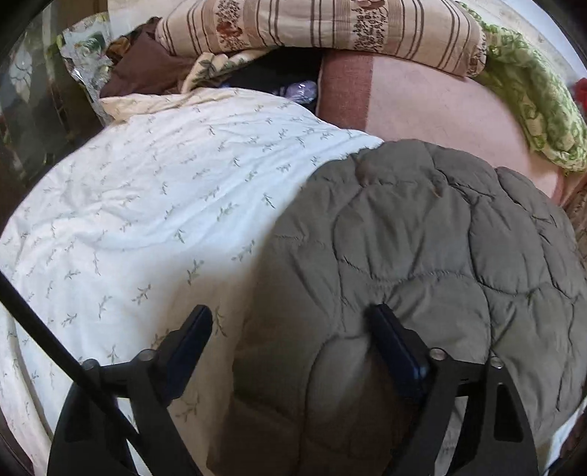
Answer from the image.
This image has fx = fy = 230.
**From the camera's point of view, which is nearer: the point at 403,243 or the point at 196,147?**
The point at 403,243.

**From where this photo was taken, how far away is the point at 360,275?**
About 0.111 metres.

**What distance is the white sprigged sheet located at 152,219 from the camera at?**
About 0.223 metres.

